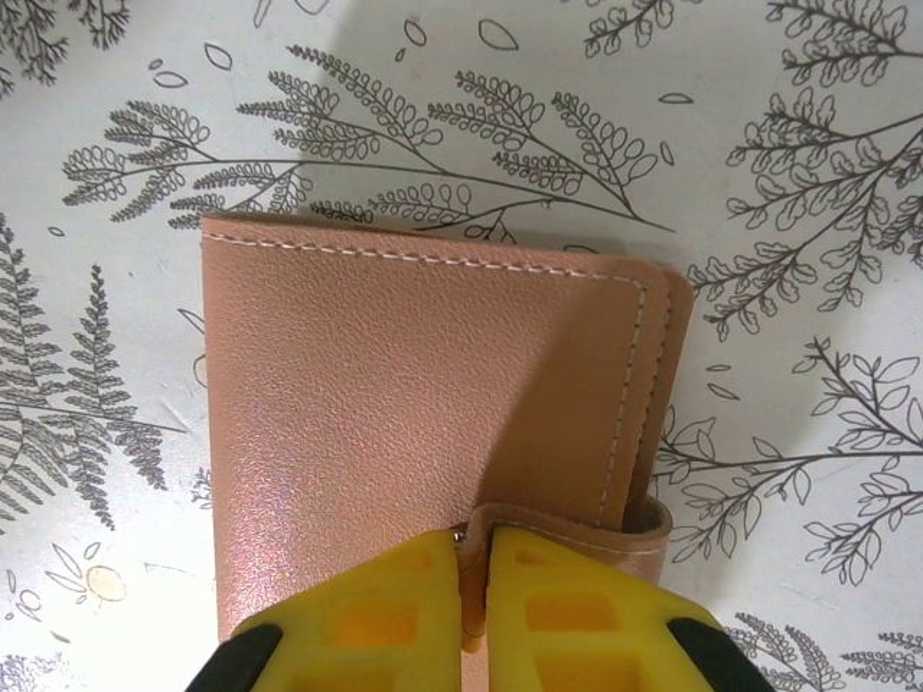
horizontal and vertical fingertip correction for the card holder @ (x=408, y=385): Left 1.0 centimeters, then up 3.0 centimeters.
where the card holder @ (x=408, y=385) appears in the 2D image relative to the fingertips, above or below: Above.
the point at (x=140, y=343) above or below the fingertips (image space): Above.
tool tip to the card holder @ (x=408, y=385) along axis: 0.6 centimeters.
